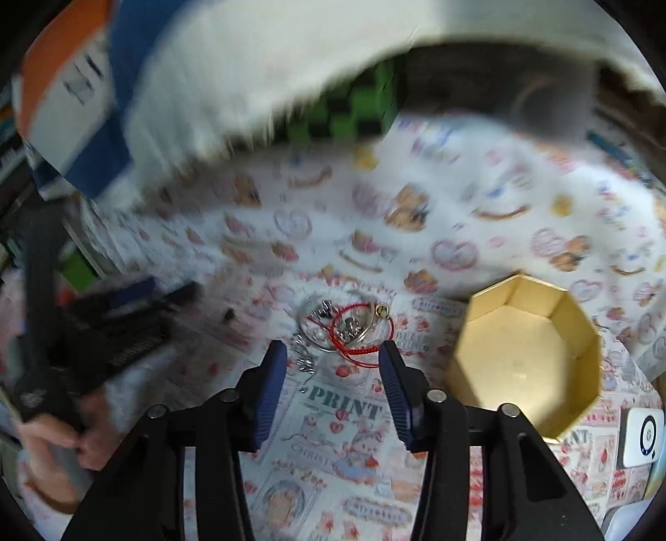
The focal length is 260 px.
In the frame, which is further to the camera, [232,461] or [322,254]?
[322,254]

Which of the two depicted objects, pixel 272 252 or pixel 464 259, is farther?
pixel 272 252

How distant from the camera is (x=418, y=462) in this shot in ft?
0.417

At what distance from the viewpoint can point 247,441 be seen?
0.062 metres

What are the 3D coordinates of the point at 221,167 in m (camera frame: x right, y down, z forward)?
(-0.094, -0.094, 0.185)

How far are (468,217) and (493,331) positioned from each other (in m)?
0.097

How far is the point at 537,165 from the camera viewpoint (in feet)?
0.324

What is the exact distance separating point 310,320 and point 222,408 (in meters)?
0.153

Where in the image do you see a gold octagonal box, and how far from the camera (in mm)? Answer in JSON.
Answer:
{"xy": [529, 354], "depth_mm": 153}

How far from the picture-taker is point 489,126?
10.7 cm

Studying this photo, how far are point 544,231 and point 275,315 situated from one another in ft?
0.753

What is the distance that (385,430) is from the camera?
0.481ft

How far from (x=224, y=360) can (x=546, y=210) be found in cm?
27.1

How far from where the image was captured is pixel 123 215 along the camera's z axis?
1.020 feet

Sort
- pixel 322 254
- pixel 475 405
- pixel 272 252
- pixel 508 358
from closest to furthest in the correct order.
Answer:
1. pixel 475 405
2. pixel 508 358
3. pixel 322 254
4. pixel 272 252

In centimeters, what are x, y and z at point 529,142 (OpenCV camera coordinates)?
(11.0, -7.7, 9.6)

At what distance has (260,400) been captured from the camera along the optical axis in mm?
75

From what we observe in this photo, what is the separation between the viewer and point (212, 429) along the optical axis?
0.059 meters
